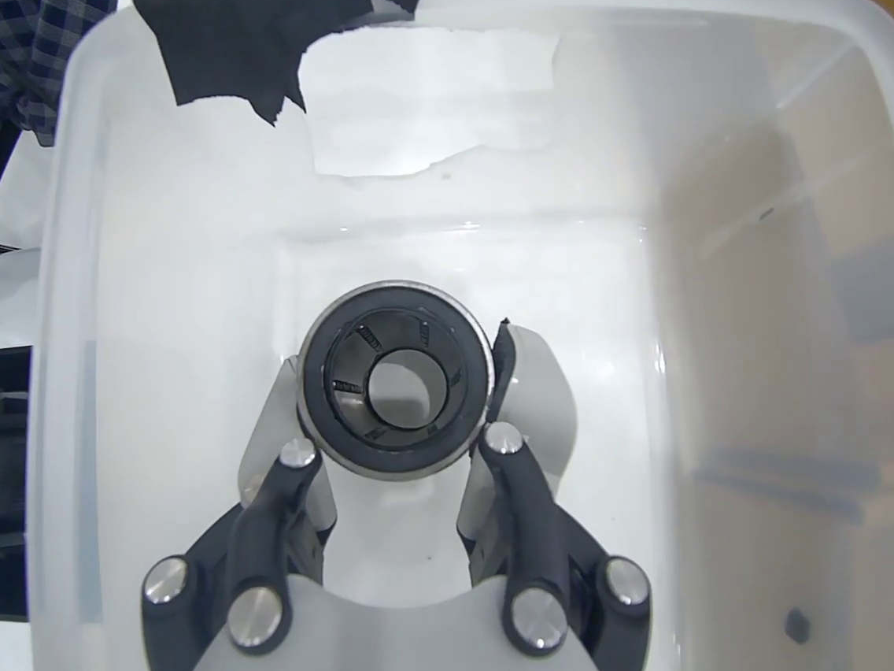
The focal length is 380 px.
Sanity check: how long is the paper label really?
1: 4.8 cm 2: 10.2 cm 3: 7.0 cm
3

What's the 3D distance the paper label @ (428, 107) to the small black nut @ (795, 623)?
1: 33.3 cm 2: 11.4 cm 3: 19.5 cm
3

